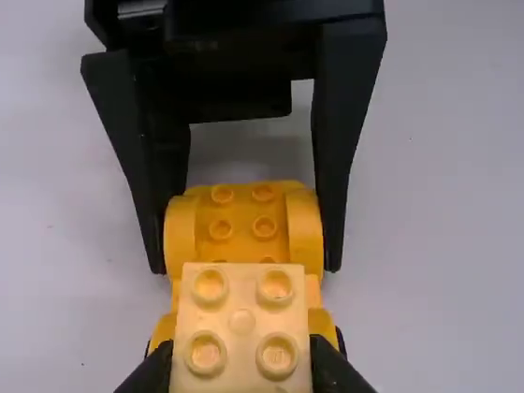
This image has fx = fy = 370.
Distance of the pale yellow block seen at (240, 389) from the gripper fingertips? Something like 0.013 meters.
